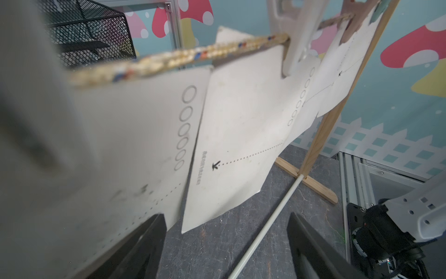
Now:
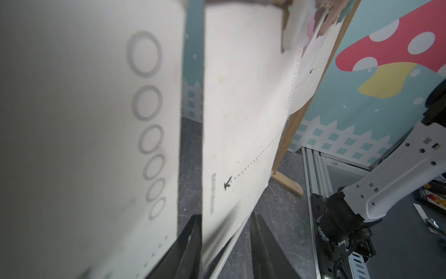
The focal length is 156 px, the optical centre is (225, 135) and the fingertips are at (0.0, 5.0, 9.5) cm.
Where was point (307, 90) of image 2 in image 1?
[337, 92]
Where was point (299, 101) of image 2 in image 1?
[328, 103]
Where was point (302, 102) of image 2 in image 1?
[332, 105]
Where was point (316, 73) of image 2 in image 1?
[346, 75]
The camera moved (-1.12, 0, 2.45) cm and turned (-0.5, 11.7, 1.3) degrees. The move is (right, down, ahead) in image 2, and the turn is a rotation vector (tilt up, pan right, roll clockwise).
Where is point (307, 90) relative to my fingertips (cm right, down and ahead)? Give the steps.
Same point in image 1: (337, 92)
Lens distortion: small
With the camera's turn undone = (337, 92) rotated by (0.5, -11.7, -1.3) degrees = (294, 93)
Disparity in x = 294 - 307 = -13 px
Pixels from centre = 294 - 225 = 69 px
Depth = (focal length × move right - pixels from centre × move ahead) / disparity = (156 × (-1.12) - 69 × 2.45) / (-13) = (-174.72 - 169.05) / (-13) = -343.77 / (-13) = 26.4 cm
Right of the camera ≈ 13.9 cm
Down from the camera ≈ -7.2 cm
Offset = (right, down, depth) - fingertips = (13.9, -7.2, 26.4) - (0.0, 5.0, 9.5) = (13.9, -12.2, 16.9) cm
Between the fingers? no
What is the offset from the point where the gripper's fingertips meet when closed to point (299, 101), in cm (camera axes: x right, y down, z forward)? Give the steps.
Same point in image 1: (328, 103)
Lens distortion: small
With the camera's turn undone = (328, 103) rotated by (0.5, -11.7, -1.3) degrees = (287, 103)
Disparity in x = 287 - 299 = -12 px
Pixels from centre = 287 - 225 = 62 px
Depth = (focal length × move right - pixels from centre × move ahead) / disparity = (156 × (-1.12) - 62 × 2.45) / (-12) = (-174.72 - 151.9) / (-12) = -326.62 / (-12) = 27.2 cm
Right of the camera ≈ 13.0 cm
Down from the camera ≈ -5.5 cm
Offset = (right, down, depth) - fingertips = (13.0, -5.5, 27.2) - (0.0, 5.0, 9.5) = (13.0, -10.5, 17.7) cm
Between the fingers? no
